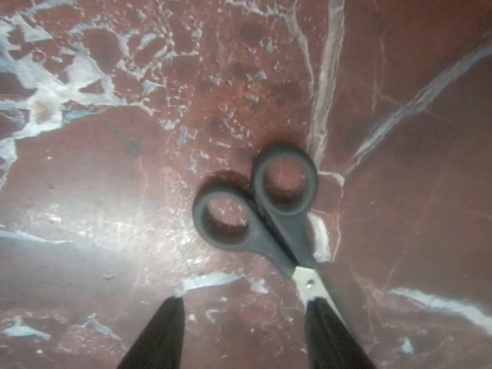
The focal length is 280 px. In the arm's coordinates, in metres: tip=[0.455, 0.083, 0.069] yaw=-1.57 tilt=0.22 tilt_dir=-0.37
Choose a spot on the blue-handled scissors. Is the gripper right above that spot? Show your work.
Blue-handled scissors: at (272, 235)
Where the gripper would land: (236, 229)
Offset right in the image ≈ 0.018 m
Offset up in the image ≈ 0.000 m
Image right, in the arm's axes = (cos(yaw), sin(yaw)) = (cos(-1.57), sin(-1.57)) = (0.001, -1.000)
Image up, in the arm's axes = (-sin(yaw), cos(yaw)) = (1.000, 0.001)
Move = offset right × image right + offset up × image up = 0.018 × (0.001, -1.000) + 0.000 × (1.000, 0.001) = (0.000, -0.018) m
New position = tip + move = (0.455, 0.083) + (0.000, -0.018) = (0.455, 0.065) m
Distance to move = √(0.000² + (-0.018)²) = 0.018 m
Lined up (within 0.02 m)? 0.018 < 0.02, so yes
